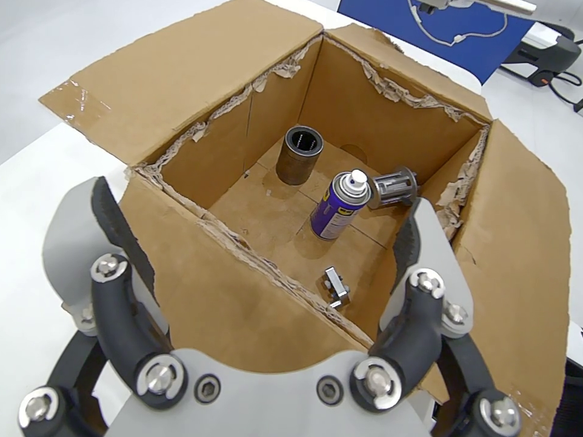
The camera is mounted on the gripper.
Lengthwise, the dark cylinder comes in at around 8.3 centimetres.
Edge to edge, the dark cylinder spans 4.8 centimetres.
The photo places the blue spray can at a depth of 31.6 centimetres.
Seen from the camera, the metal bearing lies at a depth of 38.8 centimetres.
The distance from the camera to the small metal bracket is 32.4 centimetres.
